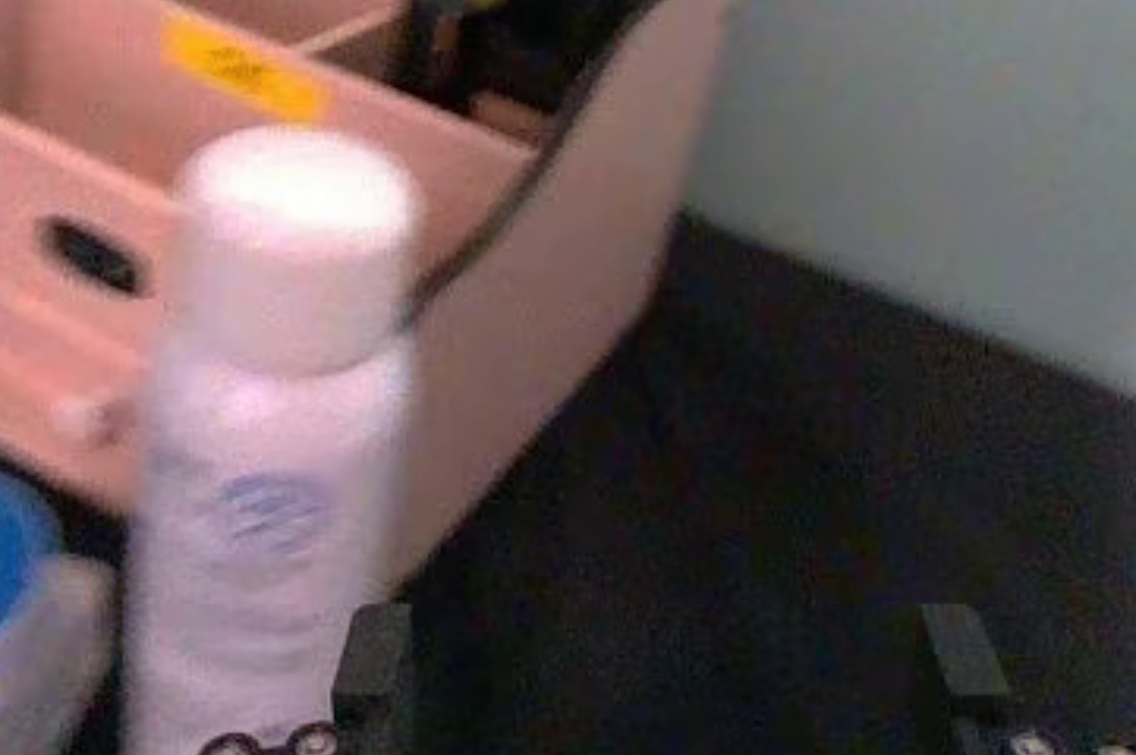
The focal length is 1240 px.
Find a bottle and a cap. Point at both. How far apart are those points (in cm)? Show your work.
Bottle: pixel (275, 416), depth ~ 19.0 cm
Cap: pixel (303, 218), depth ~ 18.1 cm
Difference in the image plane ~ 3.1 cm
Depth difference = 19.0 - 18.1 = 0.9 cm
Straight-line distance = sqrt(difference in the image plane**2 + depth difference**2) = sqrt(3.1**2 + 0.9**2) = 3.2 cm
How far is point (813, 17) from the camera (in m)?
0.473
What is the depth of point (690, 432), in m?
0.388
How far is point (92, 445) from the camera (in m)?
0.315
